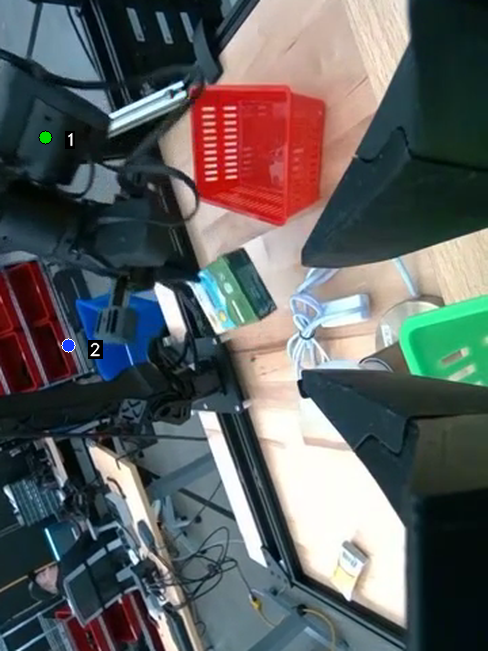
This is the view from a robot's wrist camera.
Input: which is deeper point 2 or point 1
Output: point 2
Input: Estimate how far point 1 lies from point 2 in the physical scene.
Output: 4509 millimetres
